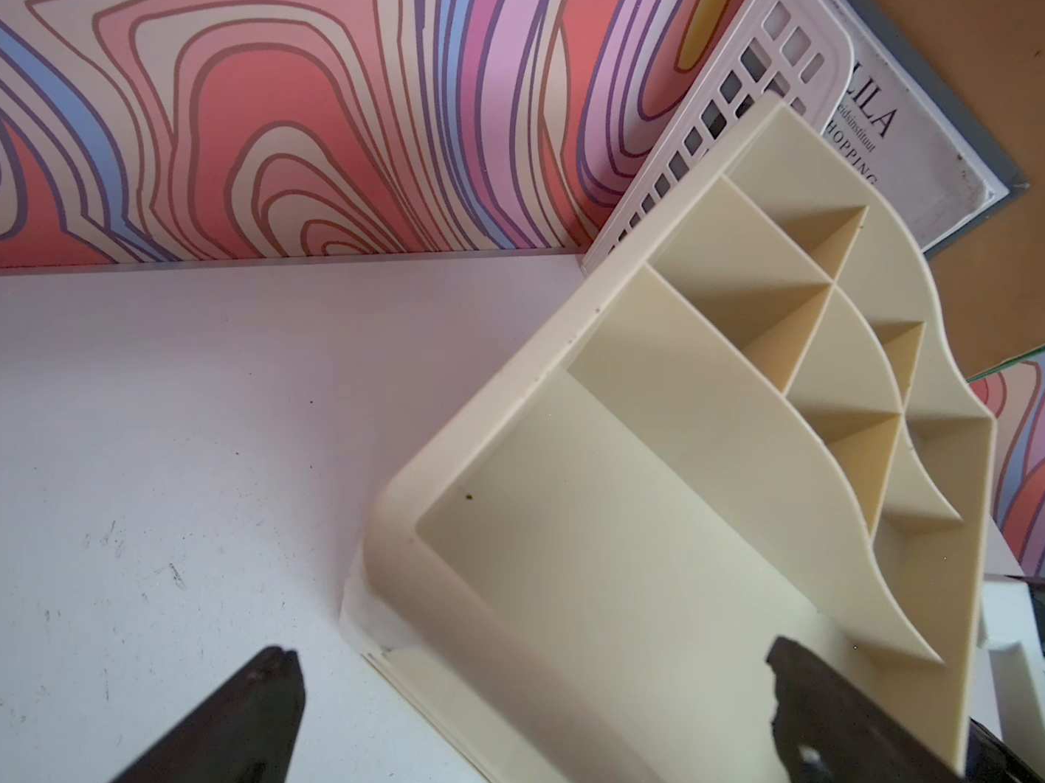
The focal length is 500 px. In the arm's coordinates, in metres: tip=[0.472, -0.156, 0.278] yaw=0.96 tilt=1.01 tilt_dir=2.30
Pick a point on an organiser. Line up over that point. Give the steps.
Organiser: pixel (662, 497)
Where the gripper would land: (529, 675)
Error right in the image ~ 0.054 m
Error up in the image ~ 0.048 m
Image right, in the arm's axes = (cos(yaw), sin(yaw)) = (cos(0.96), sin(0.96)) = (0.574, 0.819)
Image up, in the arm's axes = (-sin(yaw), cos(yaw)) = (-0.819, 0.574)
Move = error right * image right + error up * image up = 0.054 * (0.574, 0.819) + 0.048 * (-0.819, 0.574) = (-0.008, 0.072) m
Target = tip + move = (0.472, -0.156) + (-0.008, 0.072) = (0.464, -0.084) m
Distance to move = sqrt((-0.008)**2 + 0.072**2) = 0.072 m
Lined up before the move (within 0.02 m)? 0.072 >= 0.02, so no
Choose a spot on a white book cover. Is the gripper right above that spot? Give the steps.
White book cover: pixel (908, 167)
Where the gripper would land: (529, 675)
Error right in the image ~ 0.213 m
Error up in the image ~ 0.225 m
Image right, in the arm's axes = (cos(yaw), sin(yaw)) = (cos(0.96), sin(0.96)) = (0.574, 0.819)
Image up, in the arm's axes = (-sin(yaw), cos(yaw)) = (-0.819, 0.574)
Move = error right * image right + error up * image up = 0.213 * (0.574, 0.819) + 0.225 * (-0.819, 0.574) = (-0.062, 0.304) m
Target = tip + move = (0.472, -0.156) + (-0.062, 0.304) = (0.410, 0.148) m
Distance to move = sqrt((-0.062)**2 + 0.304**2) = 0.310 m
Lined up (within 0.02 m)? 0.310 >= 0.02, so no
